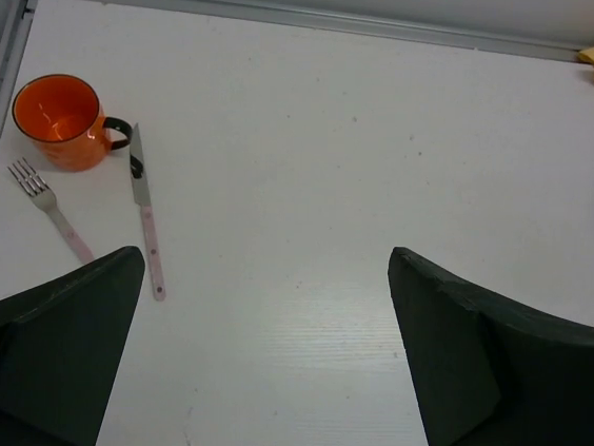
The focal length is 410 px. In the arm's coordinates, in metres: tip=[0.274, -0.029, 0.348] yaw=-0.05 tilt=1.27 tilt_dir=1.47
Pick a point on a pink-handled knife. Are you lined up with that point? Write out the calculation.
Pink-handled knife: pixel (140, 182)
Going straight down, the gripper lands at: (226, 335)
Offset right in the image ≈ -0.116 m
Offset up in the image ≈ 0.181 m
Image right, in the arm's axes = (cos(yaw), sin(yaw)) = (cos(-0.05), sin(-0.05)) = (0.999, -0.050)
Image up, in the arm's axes = (-sin(yaw), cos(yaw)) = (0.050, 0.999)
Move = offset right × image right + offset up × image up = -0.116 × (0.999, -0.050) + 0.181 × (0.050, 0.999) = (-0.107, 0.187) m
New position = tip + move = (0.274, -0.029) + (-0.107, 0.187) = (0.167, 0.158) m
Distance to move = √((-0.107)² + 0.187²) = 0.215 m
Lined up (within 0.02 m)? 0.215 ≥ 0.02, so no
